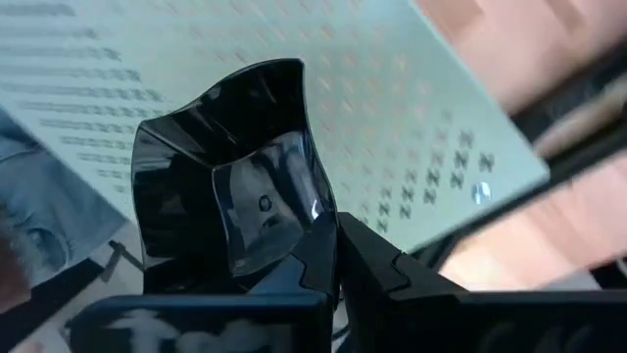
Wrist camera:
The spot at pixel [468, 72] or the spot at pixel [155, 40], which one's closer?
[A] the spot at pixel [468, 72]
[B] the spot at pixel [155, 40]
[A]
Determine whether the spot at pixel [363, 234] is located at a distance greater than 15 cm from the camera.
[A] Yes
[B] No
[B]
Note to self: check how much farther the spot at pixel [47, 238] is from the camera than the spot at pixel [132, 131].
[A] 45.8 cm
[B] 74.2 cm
[A]
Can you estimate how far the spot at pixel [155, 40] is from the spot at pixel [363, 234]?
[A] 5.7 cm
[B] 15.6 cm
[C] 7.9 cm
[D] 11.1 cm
[B]
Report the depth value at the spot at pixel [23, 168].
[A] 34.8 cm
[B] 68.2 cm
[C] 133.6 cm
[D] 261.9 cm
[B]
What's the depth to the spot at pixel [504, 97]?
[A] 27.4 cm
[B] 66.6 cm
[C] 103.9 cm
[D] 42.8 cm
[A]
